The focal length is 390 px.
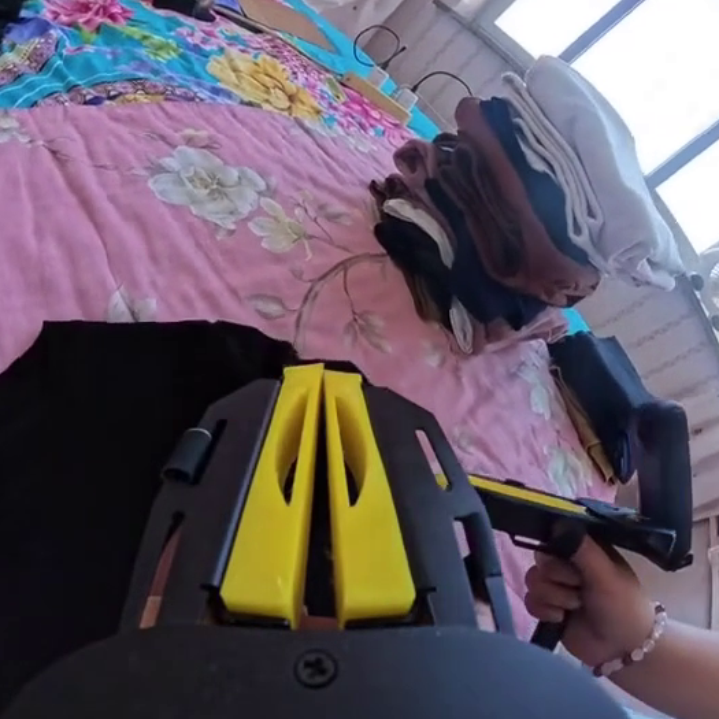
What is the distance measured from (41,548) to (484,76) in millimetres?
2174

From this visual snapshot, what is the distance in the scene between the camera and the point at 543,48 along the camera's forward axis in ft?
4.877

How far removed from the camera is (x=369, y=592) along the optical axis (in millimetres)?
62

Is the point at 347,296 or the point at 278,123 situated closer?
the point at 347,296

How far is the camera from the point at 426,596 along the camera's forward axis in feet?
0.202

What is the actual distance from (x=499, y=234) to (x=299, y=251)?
0.271m

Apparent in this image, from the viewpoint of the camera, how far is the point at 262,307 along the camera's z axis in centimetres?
37.4

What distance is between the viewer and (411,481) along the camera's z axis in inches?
3.27

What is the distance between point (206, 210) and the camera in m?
0.379

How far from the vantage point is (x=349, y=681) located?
0.142 ft

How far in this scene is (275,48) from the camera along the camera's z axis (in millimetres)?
757

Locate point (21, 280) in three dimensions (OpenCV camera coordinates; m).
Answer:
(-0.268, -0.065, 0.230)

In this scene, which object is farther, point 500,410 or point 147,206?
point 500,410

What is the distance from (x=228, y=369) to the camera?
11.76 inches

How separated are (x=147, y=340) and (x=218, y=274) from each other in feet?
0.370

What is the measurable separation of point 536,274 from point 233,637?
53.0 centimetres

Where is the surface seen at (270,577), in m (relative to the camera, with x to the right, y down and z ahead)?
(-0.016, 0.039, 0.062)

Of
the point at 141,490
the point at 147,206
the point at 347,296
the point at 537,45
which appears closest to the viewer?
the point at 141,490

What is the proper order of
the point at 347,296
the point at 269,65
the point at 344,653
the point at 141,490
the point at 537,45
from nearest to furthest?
the point at 344,653 < the point at 141,490 < the point at 347,296 < the point at 269,65 < the point at 537,45

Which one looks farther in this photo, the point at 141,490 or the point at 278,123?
the point at 278,123

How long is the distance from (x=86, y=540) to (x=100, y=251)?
238 millimetres

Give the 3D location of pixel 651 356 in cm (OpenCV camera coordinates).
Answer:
(136.4, -1.8, 151.4)

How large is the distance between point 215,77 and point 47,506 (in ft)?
2.275
